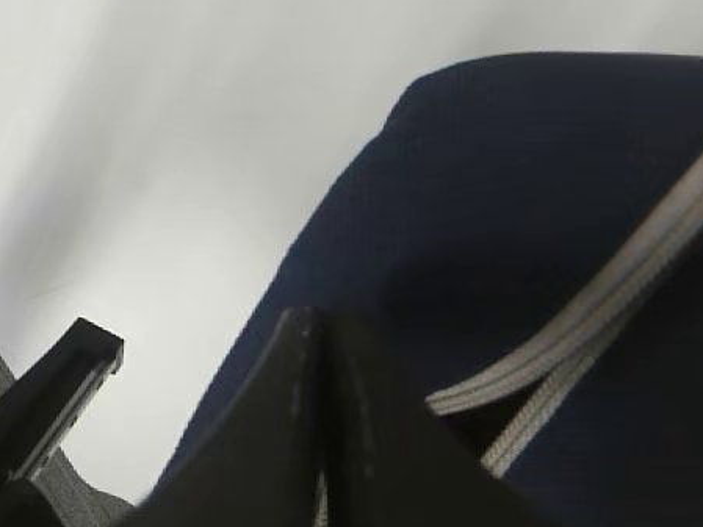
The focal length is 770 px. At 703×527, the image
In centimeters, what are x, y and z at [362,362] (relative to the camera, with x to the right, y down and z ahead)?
(0.1, 1.3, 10.0)

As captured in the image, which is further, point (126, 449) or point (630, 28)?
point (126, 449)

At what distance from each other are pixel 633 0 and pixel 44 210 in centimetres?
43.0

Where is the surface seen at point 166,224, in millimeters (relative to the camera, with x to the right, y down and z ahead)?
(-119, -25, 492)

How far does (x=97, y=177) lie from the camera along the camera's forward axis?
53.3 cm

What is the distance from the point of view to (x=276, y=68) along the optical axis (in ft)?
1.453

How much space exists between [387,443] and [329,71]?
1.187 feet

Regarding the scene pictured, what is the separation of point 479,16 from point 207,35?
0.620ft

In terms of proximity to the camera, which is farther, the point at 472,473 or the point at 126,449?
the point at 126,449

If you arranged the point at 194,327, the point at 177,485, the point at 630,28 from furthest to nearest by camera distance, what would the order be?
the point at 194,327 → the point at 630,28 → the point at 177,485

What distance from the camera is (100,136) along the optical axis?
1.747 feet

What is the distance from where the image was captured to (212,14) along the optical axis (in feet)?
1.556

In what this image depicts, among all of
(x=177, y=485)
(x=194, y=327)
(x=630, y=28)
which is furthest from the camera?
(x=194, y=327)

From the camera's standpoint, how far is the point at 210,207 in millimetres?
470

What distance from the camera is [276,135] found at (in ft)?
1.448

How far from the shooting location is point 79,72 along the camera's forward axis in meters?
0.549

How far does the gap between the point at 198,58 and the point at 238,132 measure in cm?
6.3

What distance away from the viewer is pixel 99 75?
21.12 inches

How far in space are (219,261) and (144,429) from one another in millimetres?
122

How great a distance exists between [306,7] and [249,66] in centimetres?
5.1

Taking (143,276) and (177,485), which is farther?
(143,276)

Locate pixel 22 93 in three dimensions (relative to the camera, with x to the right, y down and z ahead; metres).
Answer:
(-0.258, -0.134, 0.590)

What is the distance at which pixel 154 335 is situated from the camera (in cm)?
49.4
